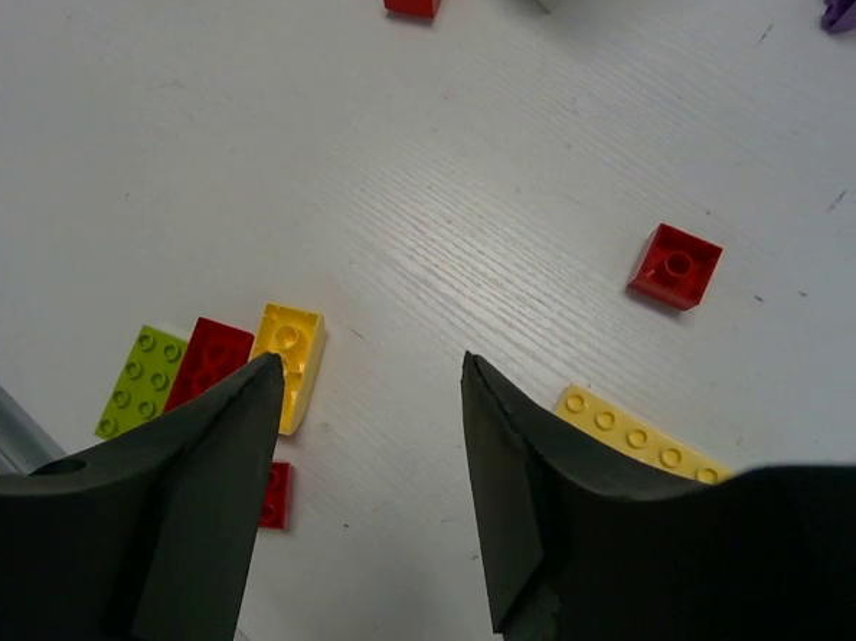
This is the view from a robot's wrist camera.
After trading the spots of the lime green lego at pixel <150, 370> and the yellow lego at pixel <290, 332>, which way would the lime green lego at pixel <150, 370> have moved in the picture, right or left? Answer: right
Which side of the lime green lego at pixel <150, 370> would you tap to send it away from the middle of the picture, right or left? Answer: right
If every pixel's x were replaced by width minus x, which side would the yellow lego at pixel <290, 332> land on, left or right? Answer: right
